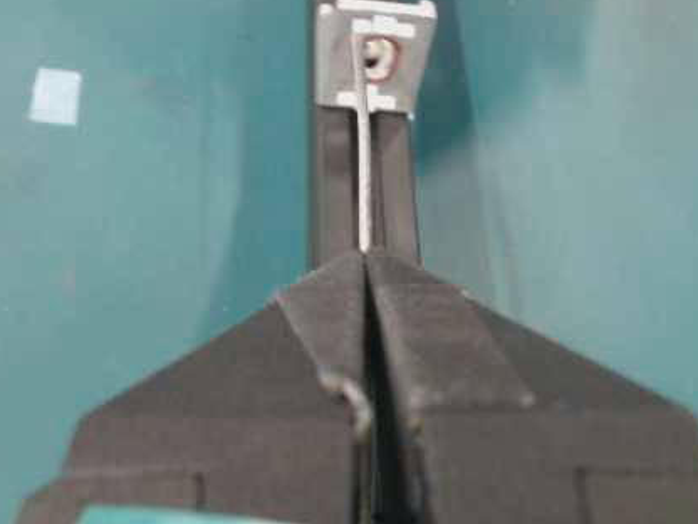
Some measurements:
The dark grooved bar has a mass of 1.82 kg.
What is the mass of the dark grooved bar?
1.82 kg

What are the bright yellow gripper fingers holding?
The fingers are dark grey, not yellow; they're at the end of a thin pale strand.

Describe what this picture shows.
Two dark gripper fingers meet at the end of a thin pale strand, which runs along a dark grooved bar to a grey piece with a hole and white marks, all over a teal surface.

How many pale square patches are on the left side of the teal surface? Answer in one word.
One

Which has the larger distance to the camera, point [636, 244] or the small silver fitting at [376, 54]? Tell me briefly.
Point [636, 244] is the more distant one.

